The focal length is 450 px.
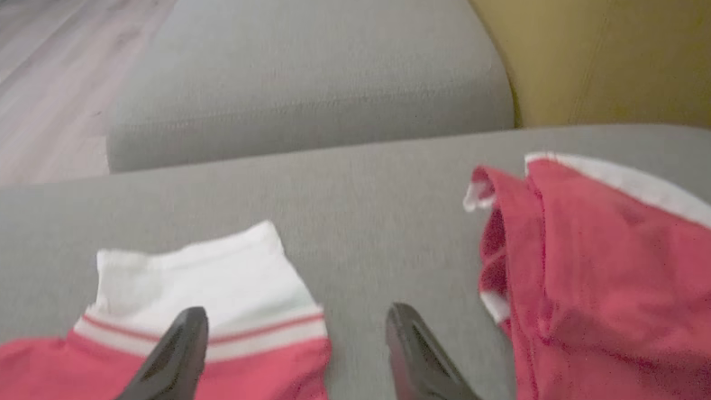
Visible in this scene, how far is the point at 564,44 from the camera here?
0.546m

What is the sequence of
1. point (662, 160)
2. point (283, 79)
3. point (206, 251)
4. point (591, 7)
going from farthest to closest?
point (283, 79) > point (591, 7) > point (662, 160) > point (206, 251)

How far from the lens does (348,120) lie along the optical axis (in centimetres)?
59.5

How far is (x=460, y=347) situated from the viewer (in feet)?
0.815

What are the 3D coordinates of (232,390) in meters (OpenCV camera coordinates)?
(-0.065, 0.102, 0.220)

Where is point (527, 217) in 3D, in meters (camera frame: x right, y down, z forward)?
(0.084, 0.010, 0.234)

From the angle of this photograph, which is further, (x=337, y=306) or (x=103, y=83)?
(x=103, y=83)

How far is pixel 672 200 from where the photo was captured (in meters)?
0.287

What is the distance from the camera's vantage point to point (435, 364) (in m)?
0.087

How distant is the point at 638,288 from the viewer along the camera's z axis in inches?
8.24

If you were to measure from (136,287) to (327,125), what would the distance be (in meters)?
0.364

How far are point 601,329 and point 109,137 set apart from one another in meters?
0.633

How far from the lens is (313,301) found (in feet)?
0.901

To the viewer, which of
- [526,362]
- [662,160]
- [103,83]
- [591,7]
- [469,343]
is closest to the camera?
[526,362]

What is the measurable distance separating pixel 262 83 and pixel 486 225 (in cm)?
41.0

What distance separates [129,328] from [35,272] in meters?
0.122

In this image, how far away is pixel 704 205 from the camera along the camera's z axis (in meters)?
0.284

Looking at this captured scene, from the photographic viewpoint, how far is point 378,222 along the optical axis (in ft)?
1.100

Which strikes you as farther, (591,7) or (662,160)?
(591,7)

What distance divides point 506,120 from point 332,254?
1.319 feet

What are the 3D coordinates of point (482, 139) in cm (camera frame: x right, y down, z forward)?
(11.3, -5.3, 44.1)

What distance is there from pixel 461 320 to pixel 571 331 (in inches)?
2.81

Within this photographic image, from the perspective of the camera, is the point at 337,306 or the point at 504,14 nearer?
the point at 337,306
